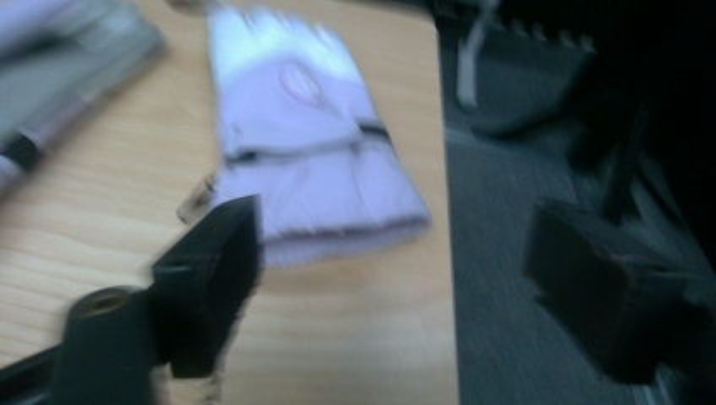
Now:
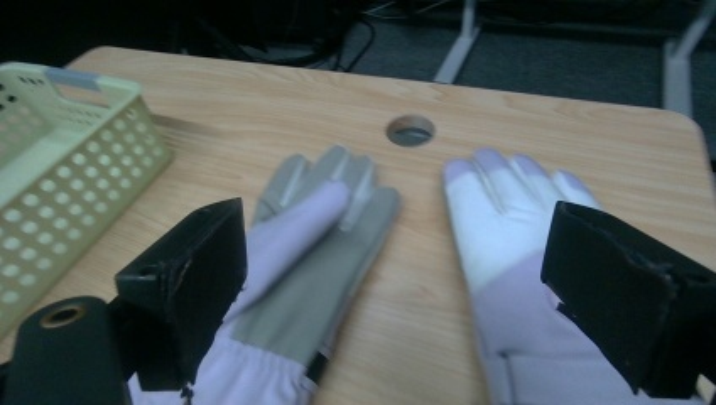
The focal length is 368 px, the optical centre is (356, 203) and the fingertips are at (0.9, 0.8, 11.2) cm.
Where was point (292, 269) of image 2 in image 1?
[6, 62]
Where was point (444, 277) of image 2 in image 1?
[205, 104]
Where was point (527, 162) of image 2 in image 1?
[293, 15]
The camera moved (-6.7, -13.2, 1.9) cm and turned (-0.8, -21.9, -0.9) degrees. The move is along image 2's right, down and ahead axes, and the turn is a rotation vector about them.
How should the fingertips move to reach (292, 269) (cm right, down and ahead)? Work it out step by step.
Match in image 1: (6, 62)
Lens distortion: small
Corrected for the turn = (6, 62) rotated by (0.8, 21.9, 0.9) degrees = (211, 85)
Disparity in y = 85 - 269 = -184 px
Pixels from centre = 85 - 203 = -118 px
Depth = (focal length · move down - pixels from centre · move ahead) / disparity = (368 · (-13.2) - (-118) · 1.9) / (-184) = (-4857.6 - (-224.2)) / (-184) = -4633.4 / (-184) = 25.2 cm
Right of the camera = (x - centre x) · depth / focal length = (292 - 356) · 25.2 / 368 = -4.4 cm
Down from the camera = (y - centre y) · depth / focal length = (269 - 203) · 25.2 / 368 = 4.5 cm
Offset = (right, down, depth) - fingertips = (-4.4, 4.5, 25.2) - (0.9, 0.8, 11.2) = (-5.3, 3.7, 14.0) cm
Between the fingers? no
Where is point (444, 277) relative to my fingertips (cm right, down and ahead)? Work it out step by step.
Match in image 1: (205, 104)
Lens distortion: small
Corrected for the turn = (205, 104) rotated by (0.8, 21.9, 0.9) degrees = (355, 105)
Disparity in y = 105 - 277 = -172 px
Pixels from centre = 105 - 203 = -98 px
Depth = (focal length · move down - pixels from centre · move ahead) / disparity = (368 · (-13.2) - (-98) · 1.9) / (-172) = (-4857.6 - (-186.2)) / (-172) = -4671.4 / (-172) = 27.2 cm
Right of the camera = (x - centre x) · depth / focal length = (444 - 356) · 27.2 / 368 = 6.5 cm
Down from the camera = (y - centre y) · depth / focal length = (277 - 203) · 27.2 / 368 = 5.5 cm
Offset = (right, down, depth) - fingertips = (6.5, 5.5, 27.2) - (0.9, 0.8, 11.2) = (5.6, 4.7, 16.0) cm
Between the fingers? no
